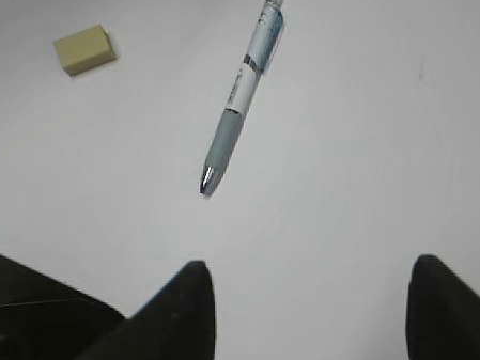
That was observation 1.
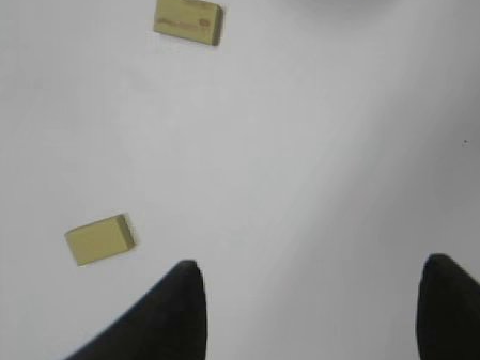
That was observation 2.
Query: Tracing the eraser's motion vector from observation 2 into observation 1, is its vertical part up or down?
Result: Up.
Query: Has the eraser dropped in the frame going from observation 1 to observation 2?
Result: Yes.
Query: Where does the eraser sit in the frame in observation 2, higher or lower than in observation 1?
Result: Lower.
